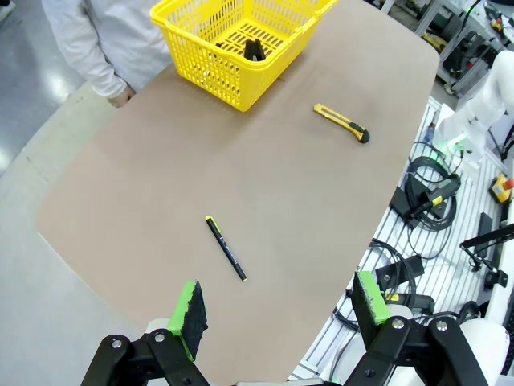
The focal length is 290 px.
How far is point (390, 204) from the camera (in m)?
0.754
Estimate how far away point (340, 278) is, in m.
0.534
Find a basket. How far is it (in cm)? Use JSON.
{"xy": [193, 26], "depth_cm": 54.1}
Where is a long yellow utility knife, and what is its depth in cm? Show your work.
Pixel: (359, 132)
Opposite edges: (316, 104), (369, 140)
Size in the image = sqrt((369 - 316)^2 + (140 - 104)^2) = 64 px
Physical size: about 14.6 cm
Distance from the camera = focal length * physical size / size in the image = 290 * 14.6 / 64 = 66.2 cm
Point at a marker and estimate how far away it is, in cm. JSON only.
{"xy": [211, 223], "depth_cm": 51.8}
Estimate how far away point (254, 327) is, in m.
0.486
